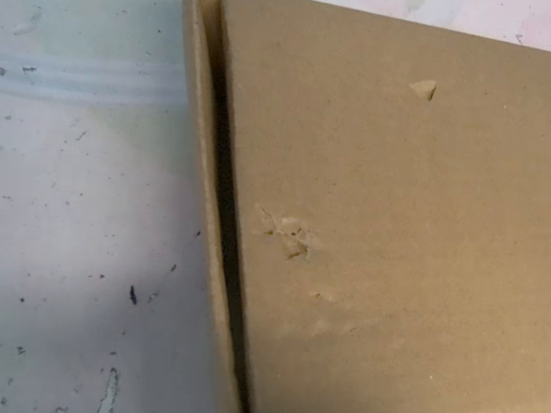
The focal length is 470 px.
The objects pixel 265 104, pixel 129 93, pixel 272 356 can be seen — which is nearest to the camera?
pixel 272 356

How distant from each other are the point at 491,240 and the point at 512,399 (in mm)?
56

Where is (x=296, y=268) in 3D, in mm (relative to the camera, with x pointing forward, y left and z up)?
(152, -8, -19)

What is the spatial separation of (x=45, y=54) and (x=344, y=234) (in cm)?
14.3

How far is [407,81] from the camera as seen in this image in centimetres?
19.1

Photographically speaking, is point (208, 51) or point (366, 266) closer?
point (366, 266)

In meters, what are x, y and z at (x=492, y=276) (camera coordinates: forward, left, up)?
(0.161, -0.081, -0.024)

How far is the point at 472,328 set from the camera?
0.151 m

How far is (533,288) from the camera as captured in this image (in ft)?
0.532

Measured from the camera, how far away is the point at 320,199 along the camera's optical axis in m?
0.163

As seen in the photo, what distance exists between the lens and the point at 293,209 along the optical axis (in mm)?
160

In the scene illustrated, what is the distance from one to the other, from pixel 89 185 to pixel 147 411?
0.085 metres

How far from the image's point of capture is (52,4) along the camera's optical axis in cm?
23.6

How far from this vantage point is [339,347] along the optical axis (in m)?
0.143

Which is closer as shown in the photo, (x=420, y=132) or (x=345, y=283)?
(x=345, y=283)

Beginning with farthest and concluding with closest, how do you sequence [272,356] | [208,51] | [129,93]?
[129,93] → [208,51] → [272,356]

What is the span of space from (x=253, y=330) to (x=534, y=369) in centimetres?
10.1

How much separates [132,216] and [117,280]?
0.025 meters

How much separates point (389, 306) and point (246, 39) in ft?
0.335

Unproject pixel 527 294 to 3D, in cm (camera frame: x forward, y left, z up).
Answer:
(16.1, -9.6, -3.1)

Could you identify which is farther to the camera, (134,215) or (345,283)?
(134,215)

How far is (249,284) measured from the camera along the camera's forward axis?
14.8cm

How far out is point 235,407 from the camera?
0.451 feet
